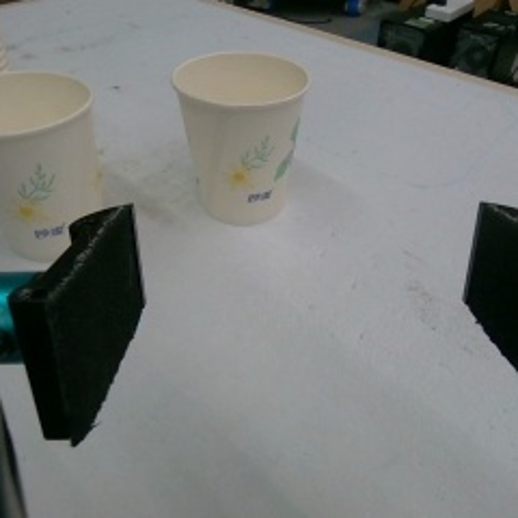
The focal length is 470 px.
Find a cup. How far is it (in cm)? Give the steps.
Pixel: (240, 89)
Edge pixels: (240, 52), (240, 223)
Size in the image = 223 - 52 = 171 px
True size ≈ 9.9 cm
Depth = focal length · true size / size in the image = 470 · 9.9 / 171 = 27.2 cm
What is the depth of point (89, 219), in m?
0.103
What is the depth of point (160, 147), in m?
0.346
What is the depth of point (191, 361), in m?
0.210
